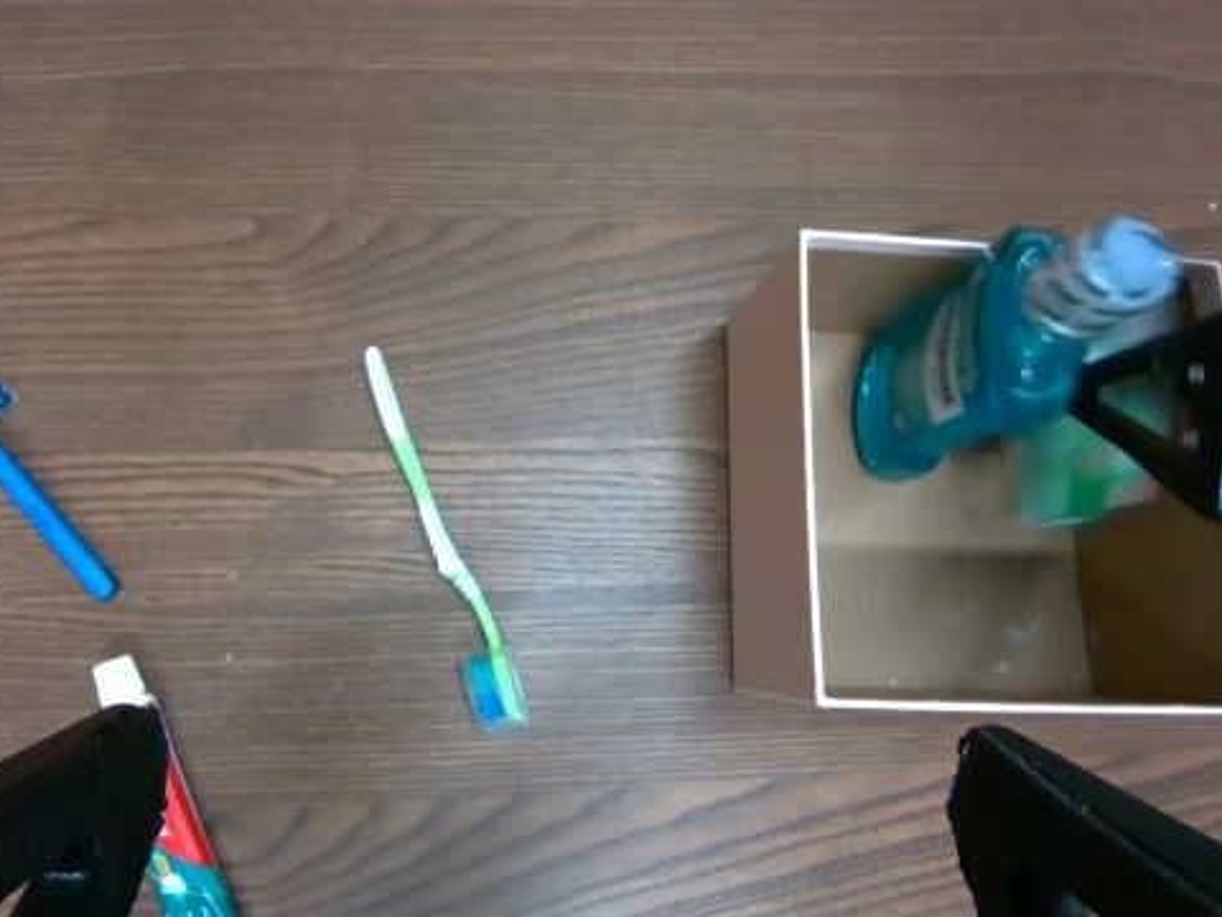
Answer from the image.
the Listerine bottle real width: 6 cm
the box @ (917, 607) observed depth: 41 cm
the Listerine bottle distance from viewpoint: 31 cm
